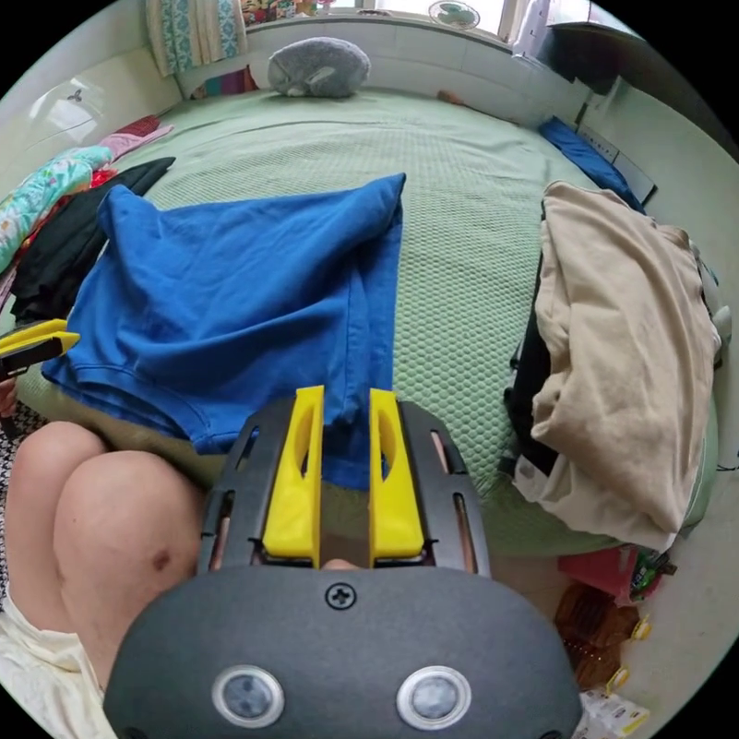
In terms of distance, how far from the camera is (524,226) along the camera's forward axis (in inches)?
11.23

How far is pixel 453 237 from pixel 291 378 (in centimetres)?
22.5

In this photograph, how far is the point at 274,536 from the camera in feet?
0.180

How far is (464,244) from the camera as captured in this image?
0.253 metres

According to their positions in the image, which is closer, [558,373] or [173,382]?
[558,373]

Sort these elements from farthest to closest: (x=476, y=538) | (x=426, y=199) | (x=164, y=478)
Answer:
(x=426, y=199), (x=164, y=478), (x=476, y=538)

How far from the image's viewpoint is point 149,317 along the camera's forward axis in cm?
18.6

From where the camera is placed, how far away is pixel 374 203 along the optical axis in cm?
22.1

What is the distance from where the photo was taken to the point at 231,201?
0.285 meters

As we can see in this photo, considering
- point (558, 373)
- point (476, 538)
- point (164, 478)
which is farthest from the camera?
point (164, 478)

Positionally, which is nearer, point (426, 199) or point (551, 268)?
point (551, 268)

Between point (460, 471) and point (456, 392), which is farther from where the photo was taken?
point (456, 392)

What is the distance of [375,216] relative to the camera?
0.723ft

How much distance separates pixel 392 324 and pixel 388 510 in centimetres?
15.5

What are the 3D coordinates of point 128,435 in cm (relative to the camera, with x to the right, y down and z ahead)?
(-23.7, 5.7, 17.8)

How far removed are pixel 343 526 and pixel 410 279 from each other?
22.1cm

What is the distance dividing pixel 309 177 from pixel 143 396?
1.127 ft

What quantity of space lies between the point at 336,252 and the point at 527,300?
0.193 meters

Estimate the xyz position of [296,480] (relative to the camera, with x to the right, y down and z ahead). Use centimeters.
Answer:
(-2.2, 3.3, 7.1)

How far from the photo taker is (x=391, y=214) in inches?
9.27

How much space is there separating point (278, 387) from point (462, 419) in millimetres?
133

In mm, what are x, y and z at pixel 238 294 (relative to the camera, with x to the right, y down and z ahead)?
(-111, -67, 201)

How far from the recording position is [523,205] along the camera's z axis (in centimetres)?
31.6
